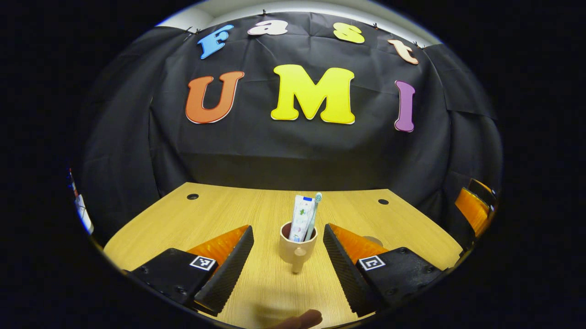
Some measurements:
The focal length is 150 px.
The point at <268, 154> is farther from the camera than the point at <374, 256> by 507 millimeters.
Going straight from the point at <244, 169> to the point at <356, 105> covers 568 millimeters.
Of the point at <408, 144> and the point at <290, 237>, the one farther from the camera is the point at <408, 144>.
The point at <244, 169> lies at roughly 602 millimeters from the camera.
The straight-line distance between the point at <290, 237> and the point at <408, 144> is 724 millimeters.
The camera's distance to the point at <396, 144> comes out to 562 millimeters.
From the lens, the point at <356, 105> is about 515 millimeters away.
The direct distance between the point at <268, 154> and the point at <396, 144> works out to 601 millimeters.
